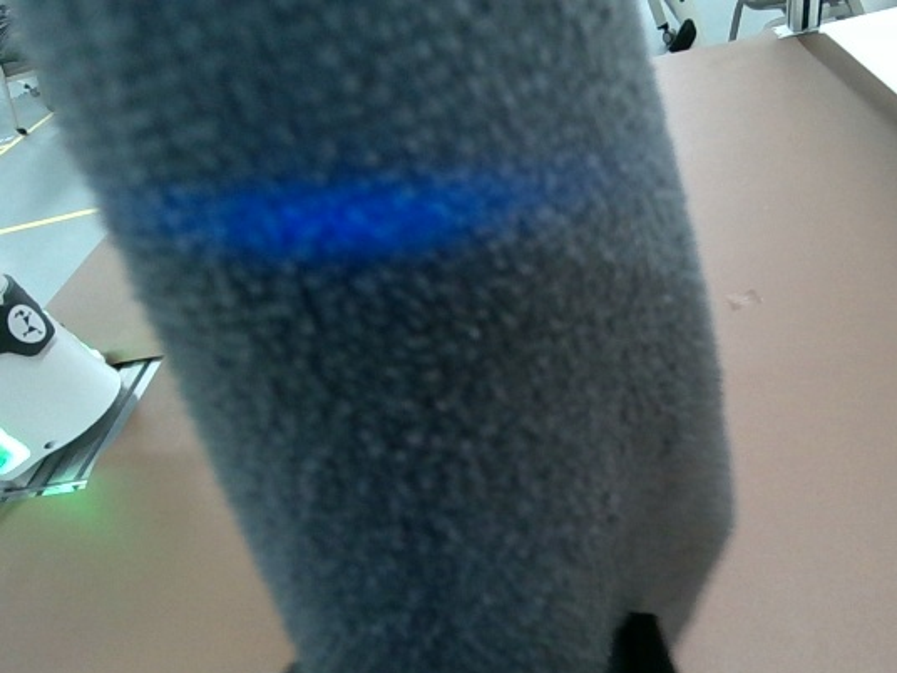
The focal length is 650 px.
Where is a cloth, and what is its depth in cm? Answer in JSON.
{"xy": [395, 218], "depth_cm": 8.1}
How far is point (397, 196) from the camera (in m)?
0.08
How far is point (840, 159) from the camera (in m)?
0.74
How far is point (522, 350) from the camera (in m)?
0.10
